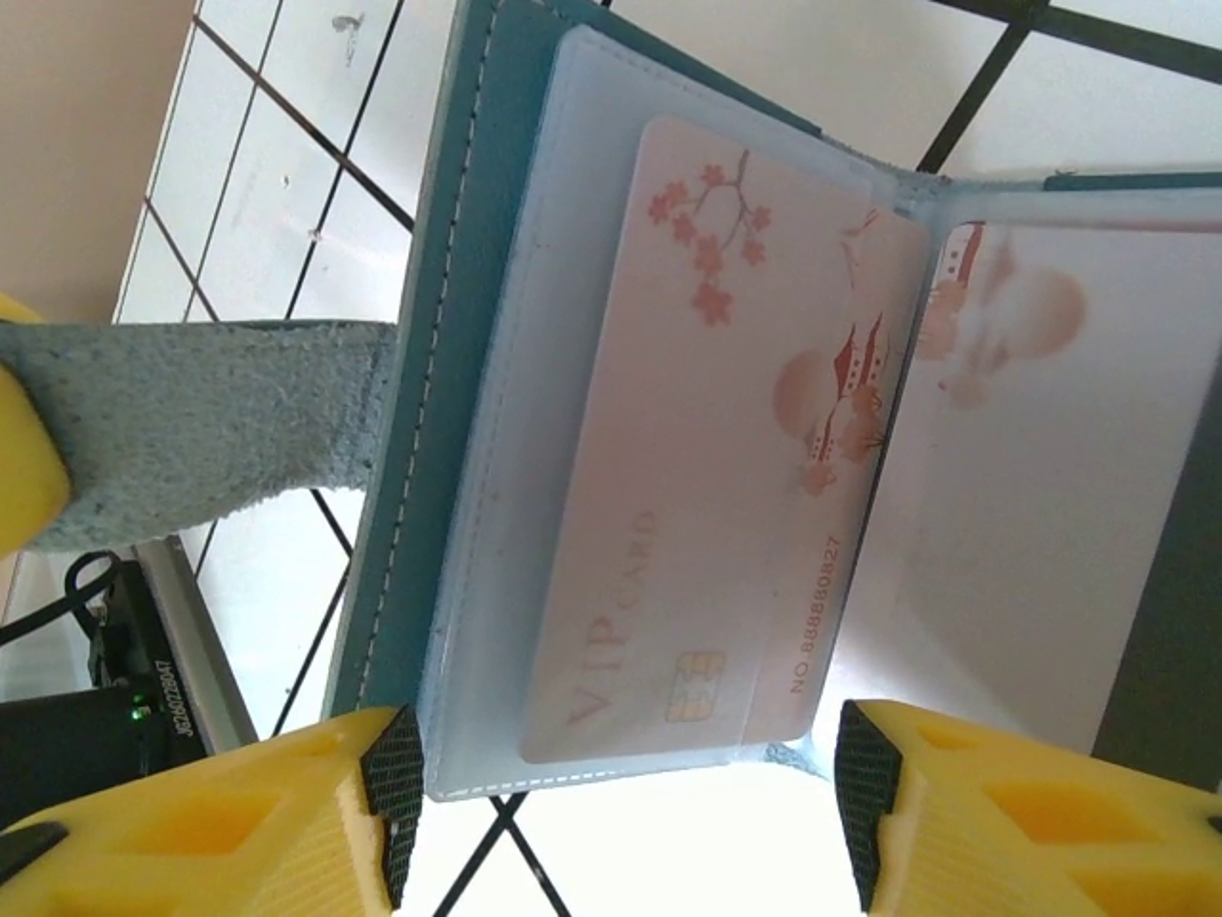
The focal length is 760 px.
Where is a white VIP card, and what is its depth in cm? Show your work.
Pixel: (766, 287)
Endpoints: (664, 752), (790, 169)
Size in the image = sqrt((790 - 664)^2 + (752 - 169)^2) = 596 px
Actual size: about 8.4 cm
Depth = focal length * actual size / size in the image = 760 * 8.4 / 596 = 10.7 cm
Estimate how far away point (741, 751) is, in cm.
12.2
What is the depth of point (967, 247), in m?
0.11
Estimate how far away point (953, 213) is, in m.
0.12
